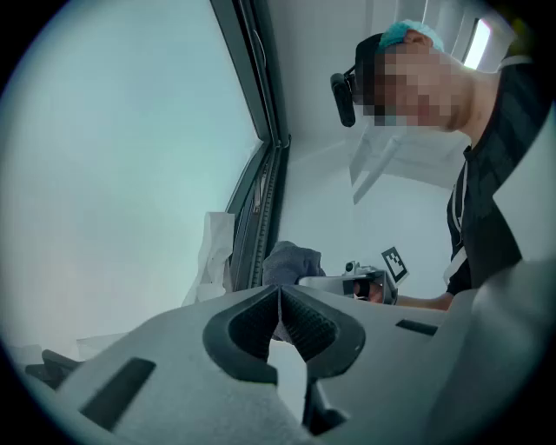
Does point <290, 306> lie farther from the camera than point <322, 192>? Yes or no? No
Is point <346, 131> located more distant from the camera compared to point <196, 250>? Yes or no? Yes
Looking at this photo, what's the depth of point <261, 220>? 15.7 in
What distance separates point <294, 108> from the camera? 17.7 in
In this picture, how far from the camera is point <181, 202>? 10.0 in
